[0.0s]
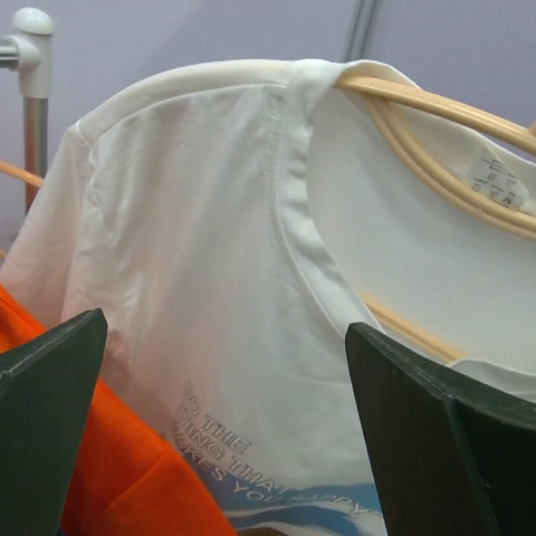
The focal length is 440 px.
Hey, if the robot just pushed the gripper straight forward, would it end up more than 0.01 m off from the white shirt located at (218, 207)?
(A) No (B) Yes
B

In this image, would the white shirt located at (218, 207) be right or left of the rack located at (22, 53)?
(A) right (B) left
A

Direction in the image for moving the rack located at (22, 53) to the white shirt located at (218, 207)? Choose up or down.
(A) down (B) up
A

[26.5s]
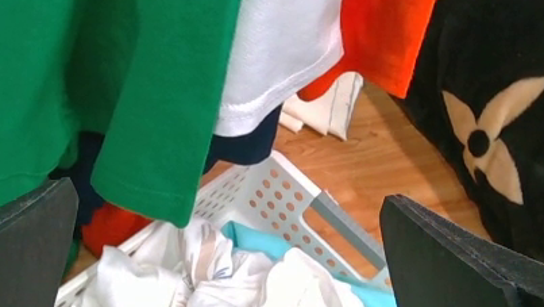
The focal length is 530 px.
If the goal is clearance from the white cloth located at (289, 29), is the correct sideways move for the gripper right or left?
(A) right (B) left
B

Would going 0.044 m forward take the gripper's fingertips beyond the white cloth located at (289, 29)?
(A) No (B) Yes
A

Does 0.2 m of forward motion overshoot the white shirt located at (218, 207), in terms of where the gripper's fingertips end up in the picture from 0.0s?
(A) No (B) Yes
B

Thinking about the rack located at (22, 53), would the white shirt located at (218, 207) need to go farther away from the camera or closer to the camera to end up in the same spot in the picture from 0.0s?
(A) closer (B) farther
B

